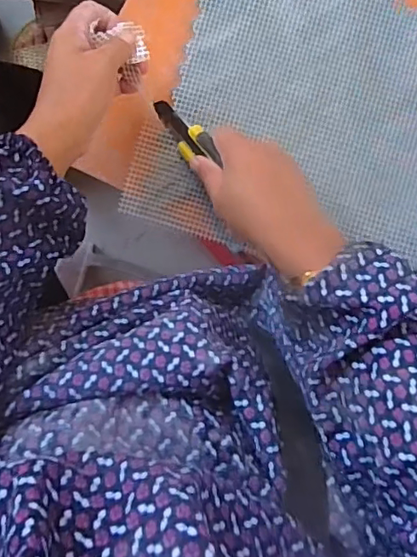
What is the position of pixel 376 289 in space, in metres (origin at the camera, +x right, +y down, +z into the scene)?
(0.092, 0.001, 0.323)

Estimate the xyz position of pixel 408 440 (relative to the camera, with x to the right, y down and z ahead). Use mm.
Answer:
(97, 73, 307)

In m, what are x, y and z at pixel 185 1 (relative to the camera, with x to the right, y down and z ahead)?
(-0.018, -0.236, 0.430)

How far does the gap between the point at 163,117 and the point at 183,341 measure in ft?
0.639

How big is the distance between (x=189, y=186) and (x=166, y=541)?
0.922 ft

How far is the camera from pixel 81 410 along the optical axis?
331mm

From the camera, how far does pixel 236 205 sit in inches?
15.51

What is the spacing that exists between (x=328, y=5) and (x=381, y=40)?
0.054 metres

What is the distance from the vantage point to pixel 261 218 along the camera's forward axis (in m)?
0.385

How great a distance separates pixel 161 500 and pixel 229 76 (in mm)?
328

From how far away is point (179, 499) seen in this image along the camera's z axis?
0.830 feet

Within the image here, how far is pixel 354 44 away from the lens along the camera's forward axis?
447 mm

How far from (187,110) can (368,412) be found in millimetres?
261

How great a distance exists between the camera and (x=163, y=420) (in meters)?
0.342

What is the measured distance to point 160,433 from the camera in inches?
13.46

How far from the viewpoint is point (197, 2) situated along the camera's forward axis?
426mm

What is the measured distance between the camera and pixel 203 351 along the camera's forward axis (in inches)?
13.39

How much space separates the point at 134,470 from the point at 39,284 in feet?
0.451
